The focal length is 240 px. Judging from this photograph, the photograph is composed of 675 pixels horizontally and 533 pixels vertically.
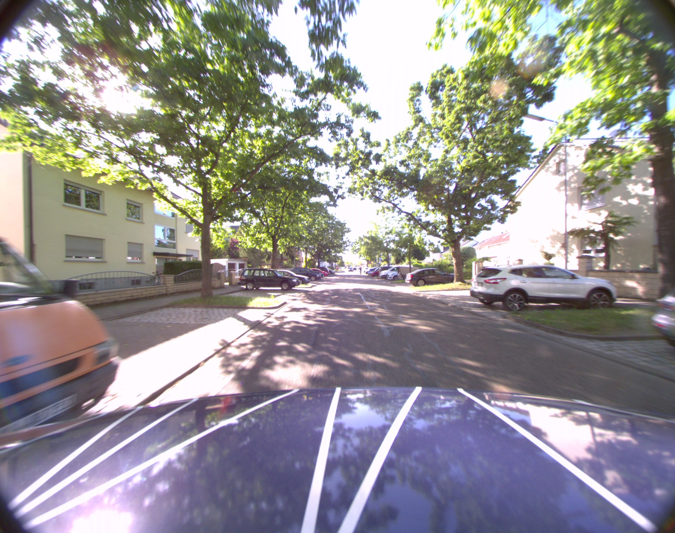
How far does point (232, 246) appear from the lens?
4603 cm

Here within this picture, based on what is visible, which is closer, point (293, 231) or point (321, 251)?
point (293, 231)

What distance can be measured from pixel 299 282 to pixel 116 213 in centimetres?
1207

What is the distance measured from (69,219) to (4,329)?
604 inches

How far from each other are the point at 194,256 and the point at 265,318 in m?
18.2

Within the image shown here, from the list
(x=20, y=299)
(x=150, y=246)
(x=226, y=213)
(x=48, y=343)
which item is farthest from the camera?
(x=150, y=246)

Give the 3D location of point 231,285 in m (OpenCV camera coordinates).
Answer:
(-8.86, 1.36, 19.55)

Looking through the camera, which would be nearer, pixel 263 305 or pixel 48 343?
pixel 48 343

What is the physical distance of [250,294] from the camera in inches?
598

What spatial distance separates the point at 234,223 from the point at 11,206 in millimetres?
9296

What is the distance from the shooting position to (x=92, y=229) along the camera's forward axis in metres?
13.3

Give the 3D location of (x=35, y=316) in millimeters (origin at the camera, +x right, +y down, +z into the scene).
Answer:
(-2880, 444, 2249)

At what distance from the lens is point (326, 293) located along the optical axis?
1593 centimetres

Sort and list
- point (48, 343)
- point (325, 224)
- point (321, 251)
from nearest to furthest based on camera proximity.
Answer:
point (48, 343)
point (325, 224)
point (321, 251)

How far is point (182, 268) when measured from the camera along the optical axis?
15822 millimetres

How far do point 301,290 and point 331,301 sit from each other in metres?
6.38

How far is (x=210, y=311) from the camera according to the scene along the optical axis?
919 cm

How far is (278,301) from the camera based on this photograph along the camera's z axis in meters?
12.1

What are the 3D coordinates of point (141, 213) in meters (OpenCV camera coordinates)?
(-13.81, -3.89, 16.56)

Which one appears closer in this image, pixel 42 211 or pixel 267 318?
pixel 267 318

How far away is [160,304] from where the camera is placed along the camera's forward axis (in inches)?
399

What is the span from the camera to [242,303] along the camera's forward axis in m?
10.0

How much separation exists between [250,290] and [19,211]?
35.6ft
